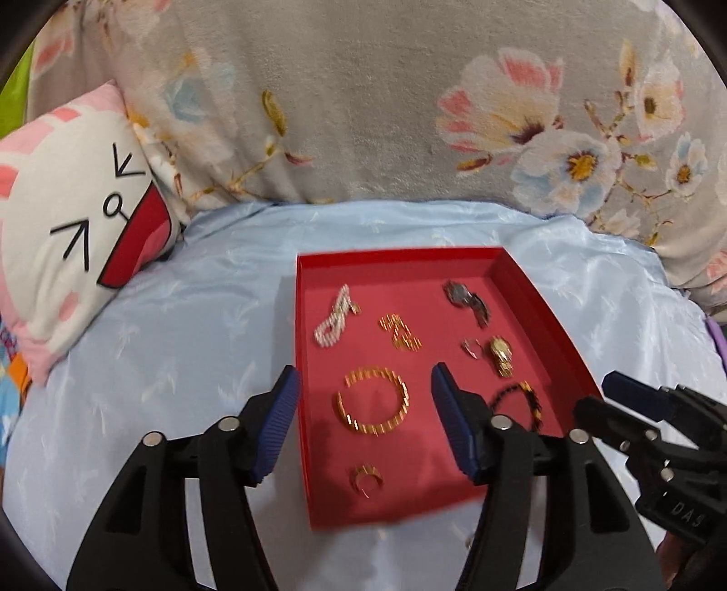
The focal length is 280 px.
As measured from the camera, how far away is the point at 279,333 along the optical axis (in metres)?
0.264

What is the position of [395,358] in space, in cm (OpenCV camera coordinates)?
(2.9, 5.7, 25.0)

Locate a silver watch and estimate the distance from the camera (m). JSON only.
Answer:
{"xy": [468, 297], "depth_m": 0.294}

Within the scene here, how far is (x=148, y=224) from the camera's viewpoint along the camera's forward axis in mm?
322

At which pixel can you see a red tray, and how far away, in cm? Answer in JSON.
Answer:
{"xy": [536, 299], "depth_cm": 25.4}

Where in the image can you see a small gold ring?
(366, 478)

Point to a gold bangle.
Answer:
(373,403)

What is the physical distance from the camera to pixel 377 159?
14.49 inches

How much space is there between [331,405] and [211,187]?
0.394m

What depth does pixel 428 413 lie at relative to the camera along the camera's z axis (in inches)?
8.32

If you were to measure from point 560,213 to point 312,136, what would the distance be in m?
0.447

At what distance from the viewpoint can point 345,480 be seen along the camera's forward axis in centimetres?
16.9

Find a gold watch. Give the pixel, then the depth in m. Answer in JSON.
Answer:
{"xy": [500, 355], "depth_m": 0.240}

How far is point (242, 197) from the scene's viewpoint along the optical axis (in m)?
0.409

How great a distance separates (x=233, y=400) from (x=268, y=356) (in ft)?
0.178

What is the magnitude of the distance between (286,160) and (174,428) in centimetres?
36.5

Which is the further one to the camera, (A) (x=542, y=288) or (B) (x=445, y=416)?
(A) (x=542, y=288)

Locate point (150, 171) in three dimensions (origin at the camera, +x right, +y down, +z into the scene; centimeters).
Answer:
(-35.5, -20.5, 32.9)

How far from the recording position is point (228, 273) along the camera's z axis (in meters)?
0.302

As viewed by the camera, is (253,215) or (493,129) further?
(253,215)

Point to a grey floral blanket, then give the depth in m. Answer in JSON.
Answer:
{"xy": [364, 113], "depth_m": 0.310}

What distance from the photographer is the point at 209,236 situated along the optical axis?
376 mm

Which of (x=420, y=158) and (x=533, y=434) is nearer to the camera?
(x=533, y=434)
